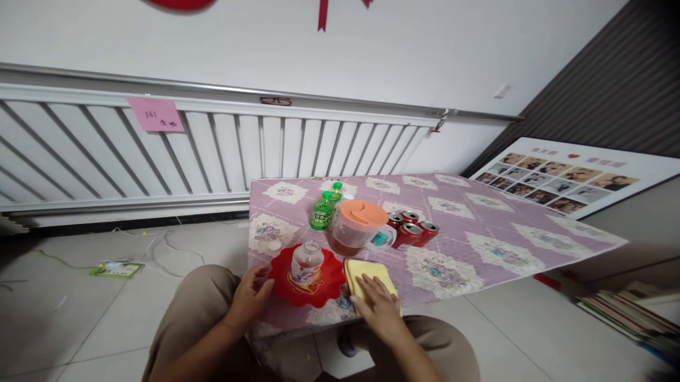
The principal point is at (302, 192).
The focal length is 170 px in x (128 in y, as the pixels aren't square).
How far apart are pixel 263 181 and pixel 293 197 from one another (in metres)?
0.244

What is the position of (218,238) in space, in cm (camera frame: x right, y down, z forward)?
(-55.7, 40.3, 110.1)

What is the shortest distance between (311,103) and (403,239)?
2.624ft

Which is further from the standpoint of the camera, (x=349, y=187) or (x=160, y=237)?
(x=160, y=237)

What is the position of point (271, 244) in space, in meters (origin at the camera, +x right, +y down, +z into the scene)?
(-0.100, 0.223, 0.531)

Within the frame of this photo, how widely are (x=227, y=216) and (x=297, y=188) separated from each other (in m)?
0.632

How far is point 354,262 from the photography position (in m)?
0.456

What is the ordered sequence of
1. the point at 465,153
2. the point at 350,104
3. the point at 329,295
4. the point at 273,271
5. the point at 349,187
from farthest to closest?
the point at 465,153
the point at 349,187
the point at 350,104
the point at 273,271
the point at 329,295

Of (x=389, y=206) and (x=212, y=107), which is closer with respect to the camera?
(x=212, y=107)

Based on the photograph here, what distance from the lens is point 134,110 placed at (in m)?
0.589

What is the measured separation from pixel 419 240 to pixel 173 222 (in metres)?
1.399

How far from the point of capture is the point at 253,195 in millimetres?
794

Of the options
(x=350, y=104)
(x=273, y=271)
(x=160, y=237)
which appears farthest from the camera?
(x=160, y=237)

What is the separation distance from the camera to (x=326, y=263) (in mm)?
478

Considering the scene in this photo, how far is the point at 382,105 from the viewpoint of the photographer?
82.2cm

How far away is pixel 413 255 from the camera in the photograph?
0.541 m

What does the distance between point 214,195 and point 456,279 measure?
1.011m

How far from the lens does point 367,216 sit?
41.7 centimetres

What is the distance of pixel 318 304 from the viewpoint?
0.360 m

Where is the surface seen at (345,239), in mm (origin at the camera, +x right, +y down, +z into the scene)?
(115, 174, 459)

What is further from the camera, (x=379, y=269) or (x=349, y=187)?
(x=349, y=187)

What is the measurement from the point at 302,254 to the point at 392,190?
2.600ft

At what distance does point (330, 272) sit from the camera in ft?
1.492
